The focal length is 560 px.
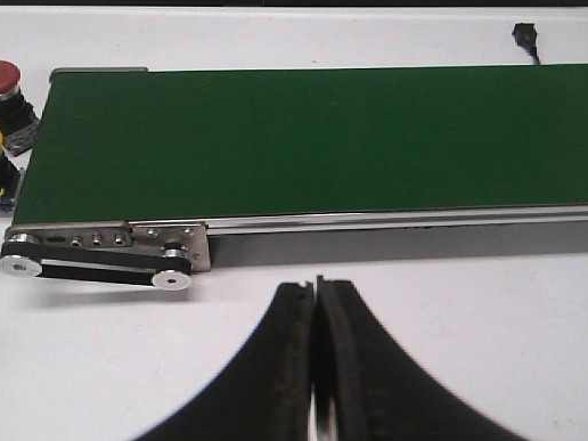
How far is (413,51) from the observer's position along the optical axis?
593 mm

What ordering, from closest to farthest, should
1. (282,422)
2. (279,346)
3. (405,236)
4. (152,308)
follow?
(282,422) < (279,346) < (152,308) < (405,236)

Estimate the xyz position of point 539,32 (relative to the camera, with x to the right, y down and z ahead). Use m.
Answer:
(0.278, -0.213, 0.617)

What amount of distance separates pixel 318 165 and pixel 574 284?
8.94 inches

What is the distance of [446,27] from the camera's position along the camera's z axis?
0.617 m

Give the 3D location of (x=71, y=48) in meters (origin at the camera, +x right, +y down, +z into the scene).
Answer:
(-0.229, -0.178, 0.579)

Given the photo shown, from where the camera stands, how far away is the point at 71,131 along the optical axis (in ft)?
1.412

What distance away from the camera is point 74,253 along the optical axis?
38.0 centimetres

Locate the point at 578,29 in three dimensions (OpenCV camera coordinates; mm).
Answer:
(325, -219, 622)

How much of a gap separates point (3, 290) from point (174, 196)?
15.3 cm

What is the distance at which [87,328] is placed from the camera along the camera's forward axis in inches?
16.44

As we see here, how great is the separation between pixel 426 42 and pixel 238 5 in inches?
8.52

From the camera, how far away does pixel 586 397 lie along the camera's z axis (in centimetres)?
39.7

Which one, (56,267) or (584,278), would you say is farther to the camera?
(584,278)

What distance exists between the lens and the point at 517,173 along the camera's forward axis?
1.363 ft

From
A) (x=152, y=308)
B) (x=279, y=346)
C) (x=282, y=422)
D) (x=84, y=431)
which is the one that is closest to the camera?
(x=282, y=422)

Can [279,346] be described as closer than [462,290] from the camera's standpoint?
Yes

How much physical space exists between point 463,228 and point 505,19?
30.0cm

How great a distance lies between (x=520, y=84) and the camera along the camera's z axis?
0.466m

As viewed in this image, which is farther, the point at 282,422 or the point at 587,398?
the point at 587,398

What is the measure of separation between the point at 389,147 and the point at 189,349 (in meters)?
0.211

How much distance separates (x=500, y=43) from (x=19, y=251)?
0.515 metres

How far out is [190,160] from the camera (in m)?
0.418
